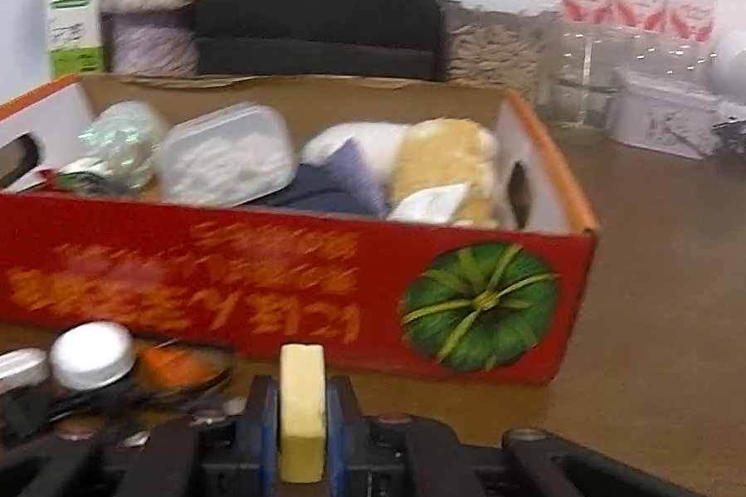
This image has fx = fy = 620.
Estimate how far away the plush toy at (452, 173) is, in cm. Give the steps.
Actual span: about 5.6 cm
Endpoints: (392, 173), (494, 173)
Span in pixels = 494 - 392 = 102 px
Distance = focal length * actual span / span in pixels = 620 * 5.6 / 102 = 34.0 cm
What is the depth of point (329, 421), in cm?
11.0
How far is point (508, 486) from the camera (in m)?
0.08
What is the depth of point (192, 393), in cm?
22.9
